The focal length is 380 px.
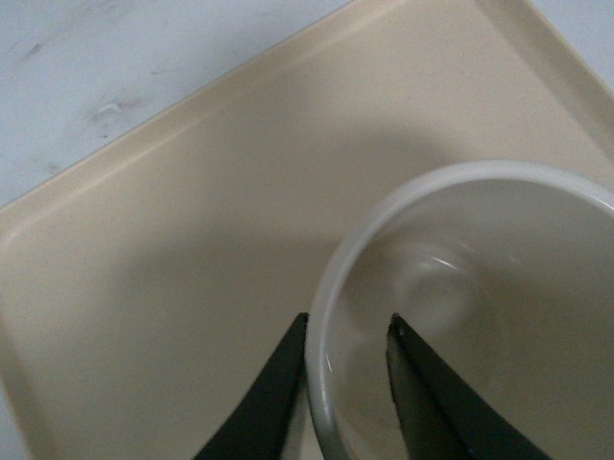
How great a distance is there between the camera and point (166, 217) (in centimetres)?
18.4

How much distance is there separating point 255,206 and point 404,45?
0.11 metres

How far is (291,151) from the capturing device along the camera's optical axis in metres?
0.19

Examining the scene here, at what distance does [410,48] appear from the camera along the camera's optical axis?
0.20m

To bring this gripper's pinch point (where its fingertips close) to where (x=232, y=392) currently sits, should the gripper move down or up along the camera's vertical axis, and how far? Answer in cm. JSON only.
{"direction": "down", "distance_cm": 4.7}

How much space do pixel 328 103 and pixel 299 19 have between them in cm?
5.5

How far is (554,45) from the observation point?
0.18 meters

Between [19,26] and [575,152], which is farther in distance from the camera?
[19,26]

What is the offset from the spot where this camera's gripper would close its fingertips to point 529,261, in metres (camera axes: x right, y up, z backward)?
(0.065, 0.013, -0.025)

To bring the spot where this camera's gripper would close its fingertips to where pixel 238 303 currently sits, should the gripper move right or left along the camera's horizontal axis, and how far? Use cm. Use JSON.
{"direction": "left", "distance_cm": 4.0}

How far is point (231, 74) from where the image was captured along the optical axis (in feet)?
0.63

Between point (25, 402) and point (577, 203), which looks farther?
point (25, 402)

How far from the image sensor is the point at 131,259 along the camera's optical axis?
18.1 centimetres

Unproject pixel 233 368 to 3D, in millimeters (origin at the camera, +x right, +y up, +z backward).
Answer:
(-32, -59, -168)

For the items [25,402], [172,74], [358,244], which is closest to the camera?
[358,244]

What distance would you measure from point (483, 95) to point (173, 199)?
159mm

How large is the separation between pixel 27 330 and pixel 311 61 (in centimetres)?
19.0

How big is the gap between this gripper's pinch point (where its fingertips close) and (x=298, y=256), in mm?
77

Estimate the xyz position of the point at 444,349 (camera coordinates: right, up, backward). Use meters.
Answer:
(0.055, -0.046, -0.153)

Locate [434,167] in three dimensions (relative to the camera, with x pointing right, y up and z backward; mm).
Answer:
(60, 32, -180)

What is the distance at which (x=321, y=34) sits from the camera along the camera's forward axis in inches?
7.77

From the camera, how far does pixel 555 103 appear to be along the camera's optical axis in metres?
0.18

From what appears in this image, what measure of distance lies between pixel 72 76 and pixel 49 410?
0.17 m

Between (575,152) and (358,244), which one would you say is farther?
(575,152)

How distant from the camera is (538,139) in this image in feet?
0.58

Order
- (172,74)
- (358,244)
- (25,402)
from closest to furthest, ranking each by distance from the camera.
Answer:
1. (358,244)
2. (25,402)
3. (172,74)

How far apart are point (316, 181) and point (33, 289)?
145 mm
